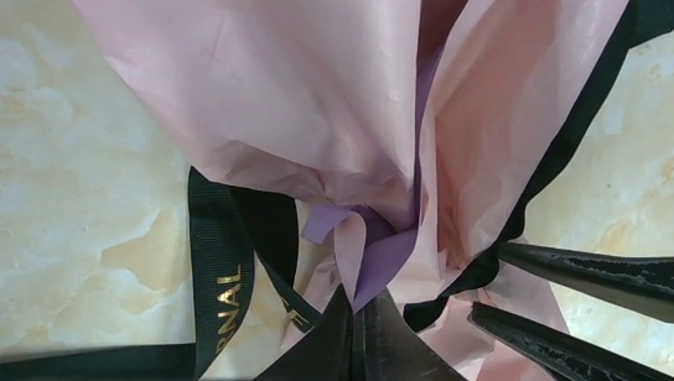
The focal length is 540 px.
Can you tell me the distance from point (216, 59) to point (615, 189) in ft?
0.76

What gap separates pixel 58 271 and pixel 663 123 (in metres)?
0.29

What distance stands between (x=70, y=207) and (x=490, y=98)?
0.476 ft

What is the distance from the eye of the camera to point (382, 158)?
0.13 m

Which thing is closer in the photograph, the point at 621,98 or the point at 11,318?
the point at 11,318

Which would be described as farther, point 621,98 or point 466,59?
point 621,98

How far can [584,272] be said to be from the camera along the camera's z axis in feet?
0.48

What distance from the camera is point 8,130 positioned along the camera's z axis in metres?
0.18

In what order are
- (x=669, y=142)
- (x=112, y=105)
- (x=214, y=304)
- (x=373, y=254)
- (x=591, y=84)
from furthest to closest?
(x=669, y=142), (x=591, y=84), (x=214, y=304), (x=112, y=105), (x=373, y=254)

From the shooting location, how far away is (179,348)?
221 millimetres

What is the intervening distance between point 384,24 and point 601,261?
92 mm

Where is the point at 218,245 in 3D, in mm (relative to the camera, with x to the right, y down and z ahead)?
(-45, 21, 207)

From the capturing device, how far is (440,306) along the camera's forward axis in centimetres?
17.1

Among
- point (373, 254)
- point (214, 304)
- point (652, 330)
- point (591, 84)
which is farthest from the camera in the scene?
point (652, 330)

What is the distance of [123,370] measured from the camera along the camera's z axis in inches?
8.49

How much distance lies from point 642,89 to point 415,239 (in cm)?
19.2

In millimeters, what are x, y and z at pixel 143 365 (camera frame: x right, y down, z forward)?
(-79, 72, 218)

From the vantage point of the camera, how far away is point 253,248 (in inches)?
8.06

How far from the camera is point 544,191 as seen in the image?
0.849 ft

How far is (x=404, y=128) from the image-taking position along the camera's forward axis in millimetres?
118

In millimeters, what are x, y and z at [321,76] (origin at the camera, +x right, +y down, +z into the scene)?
(-3, -25, 118)

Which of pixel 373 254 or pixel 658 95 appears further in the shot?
pixel 658 95
